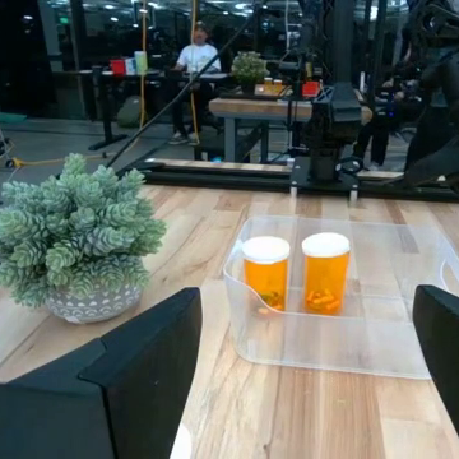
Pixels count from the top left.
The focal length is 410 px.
> In this photo, with respect to the white cap at (324, 244), does the plant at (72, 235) appear left or right?
Left
> Will moving the gripper forward by 40 cm overshoot the plant at the fingertips?
Yes
